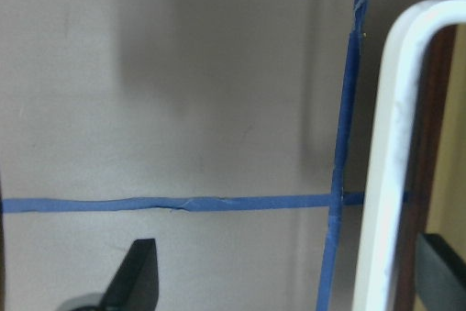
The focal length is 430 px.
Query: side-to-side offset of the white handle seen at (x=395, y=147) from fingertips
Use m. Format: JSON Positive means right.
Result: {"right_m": 0.035}
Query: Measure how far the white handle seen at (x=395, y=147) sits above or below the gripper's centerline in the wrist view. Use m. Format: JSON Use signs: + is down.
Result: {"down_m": -0.042}
